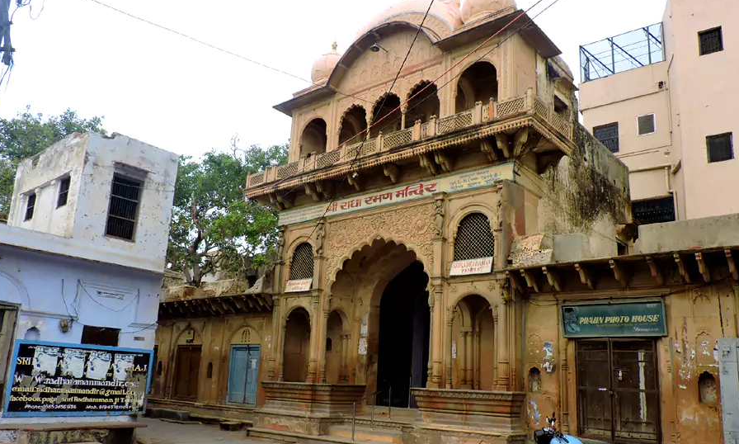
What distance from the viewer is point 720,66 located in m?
21.6

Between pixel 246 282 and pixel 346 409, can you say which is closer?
pixel 346 409

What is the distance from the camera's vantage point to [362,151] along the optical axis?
1741 centimetres

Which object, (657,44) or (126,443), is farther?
(657,44)

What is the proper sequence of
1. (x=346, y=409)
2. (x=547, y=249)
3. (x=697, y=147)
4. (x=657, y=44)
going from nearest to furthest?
1. (x=547, y=249)
2. (x=346, y=409)
3. (x=697, y=147)
4. (x=657, y=44)

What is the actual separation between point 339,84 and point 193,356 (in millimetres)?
11012

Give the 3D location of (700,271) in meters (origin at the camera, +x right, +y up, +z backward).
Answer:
(6.07, -0.90, -11.66)

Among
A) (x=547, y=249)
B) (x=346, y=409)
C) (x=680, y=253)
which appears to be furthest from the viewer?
(x=346, y=409)

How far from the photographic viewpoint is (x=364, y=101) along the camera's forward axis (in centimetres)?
1863

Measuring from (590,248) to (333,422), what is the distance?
800 cm

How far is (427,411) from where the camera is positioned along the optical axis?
14.4 m

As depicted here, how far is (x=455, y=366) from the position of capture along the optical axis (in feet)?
50.7

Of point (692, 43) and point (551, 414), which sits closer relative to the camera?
point (551, 414)

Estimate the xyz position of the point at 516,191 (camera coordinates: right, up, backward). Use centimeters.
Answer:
(347, 73, -1502)

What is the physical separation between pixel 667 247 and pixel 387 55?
374 inches

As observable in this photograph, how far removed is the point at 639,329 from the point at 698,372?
1274mm

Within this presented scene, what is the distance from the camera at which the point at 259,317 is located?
20505 mm

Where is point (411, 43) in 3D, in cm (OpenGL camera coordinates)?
(117, 491, -1750)

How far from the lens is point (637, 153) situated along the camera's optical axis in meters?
26.3

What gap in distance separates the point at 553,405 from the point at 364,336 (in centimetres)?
662

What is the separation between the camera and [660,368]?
1229cm

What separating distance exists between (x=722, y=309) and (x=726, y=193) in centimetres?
1085

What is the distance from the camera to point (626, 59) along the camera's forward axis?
2827 cm
